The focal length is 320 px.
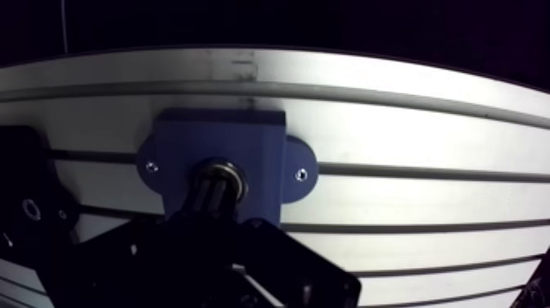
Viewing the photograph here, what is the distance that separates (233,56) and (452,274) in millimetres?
269

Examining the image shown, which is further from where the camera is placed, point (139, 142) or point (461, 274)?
point (461, 274)

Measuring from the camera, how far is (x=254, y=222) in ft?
0.424

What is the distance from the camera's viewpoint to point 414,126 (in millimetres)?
187

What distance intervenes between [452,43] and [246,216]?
0.169 meters

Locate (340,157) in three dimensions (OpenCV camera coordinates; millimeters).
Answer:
(44, -3, 198)

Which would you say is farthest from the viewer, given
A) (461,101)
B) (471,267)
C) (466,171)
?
(471,267)

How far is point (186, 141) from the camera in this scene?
170 mm

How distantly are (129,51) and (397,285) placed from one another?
28.5cm

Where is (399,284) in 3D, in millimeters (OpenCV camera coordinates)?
(118, 112, 255)

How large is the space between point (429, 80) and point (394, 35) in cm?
3.6

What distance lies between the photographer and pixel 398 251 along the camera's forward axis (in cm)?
23.5

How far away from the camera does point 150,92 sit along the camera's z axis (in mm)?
186

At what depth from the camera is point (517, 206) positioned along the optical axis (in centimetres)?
21.4

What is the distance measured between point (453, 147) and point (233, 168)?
14.9 cm

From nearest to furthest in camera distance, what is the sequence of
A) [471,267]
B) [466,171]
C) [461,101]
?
[461,101], [466,171], [471,267]

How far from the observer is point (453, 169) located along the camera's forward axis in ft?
0.679

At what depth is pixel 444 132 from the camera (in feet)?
0.616

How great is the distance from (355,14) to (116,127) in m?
0.168

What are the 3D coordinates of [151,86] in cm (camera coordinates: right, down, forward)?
(-7.7, -4.8, 18.5)

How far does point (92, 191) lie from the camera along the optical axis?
0.218 meters

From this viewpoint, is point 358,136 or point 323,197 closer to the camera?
point 358,136

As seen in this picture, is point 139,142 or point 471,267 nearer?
point 139,142
